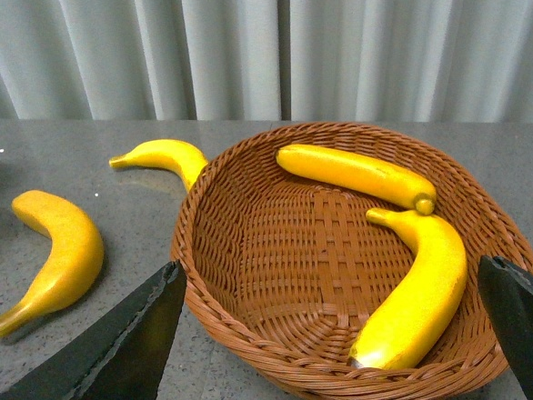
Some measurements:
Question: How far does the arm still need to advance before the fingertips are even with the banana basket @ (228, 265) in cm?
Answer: Approx. 15.1 cm

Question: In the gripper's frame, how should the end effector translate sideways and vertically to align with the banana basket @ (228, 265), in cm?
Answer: 6.0 cm left, 13.7 cm down

